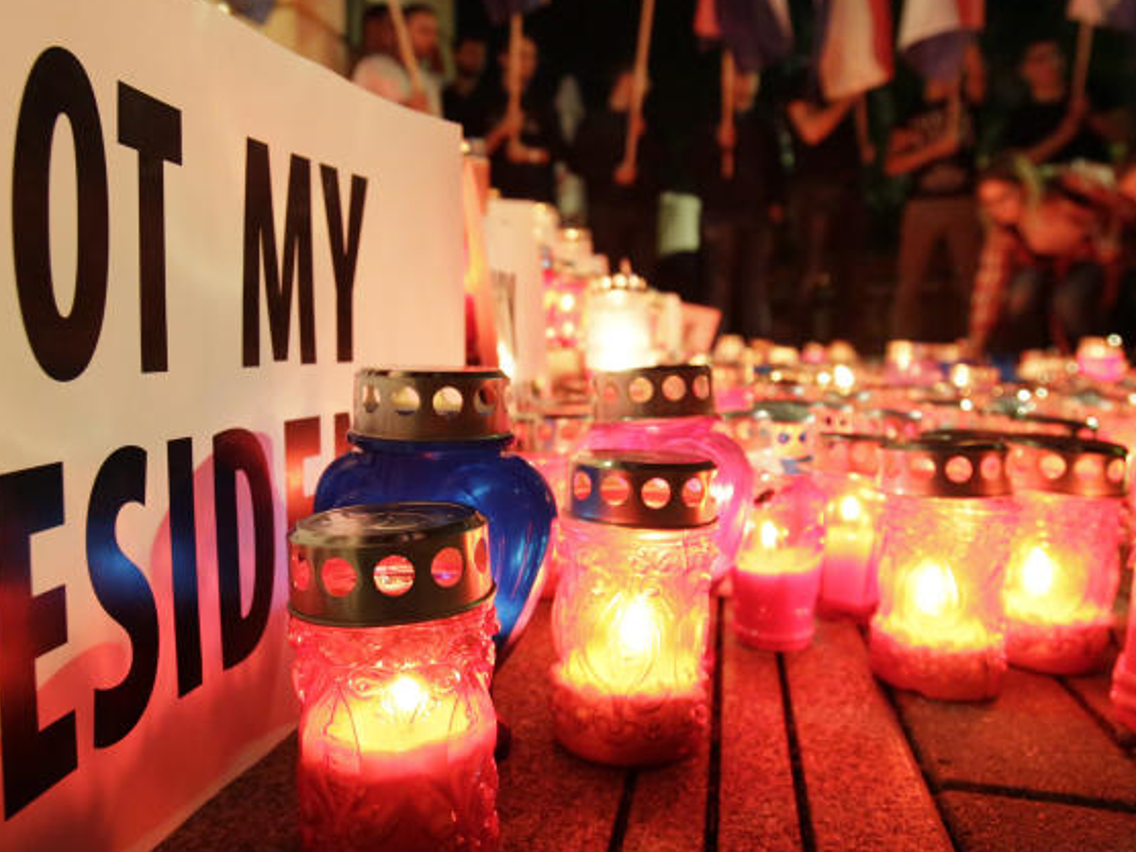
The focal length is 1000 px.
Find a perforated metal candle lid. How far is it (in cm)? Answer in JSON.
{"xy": [389, 562], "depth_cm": 36.4}
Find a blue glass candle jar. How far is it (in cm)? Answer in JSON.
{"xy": [450, 468], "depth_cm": 44.7}
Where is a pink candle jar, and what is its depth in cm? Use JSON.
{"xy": [395, 703], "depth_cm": 38.8}
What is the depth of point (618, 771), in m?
0.480
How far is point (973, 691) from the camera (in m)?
0.551
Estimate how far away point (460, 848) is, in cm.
39.2
